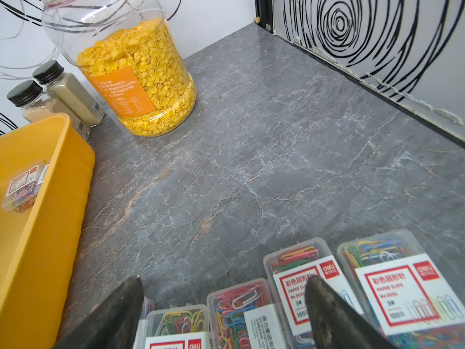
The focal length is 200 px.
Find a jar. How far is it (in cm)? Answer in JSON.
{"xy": [112, 38], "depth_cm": 21.8}
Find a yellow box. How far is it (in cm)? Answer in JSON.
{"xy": [32, 267], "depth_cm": 17.2}
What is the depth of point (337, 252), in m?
0.153
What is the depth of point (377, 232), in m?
0.168
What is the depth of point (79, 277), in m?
0.220
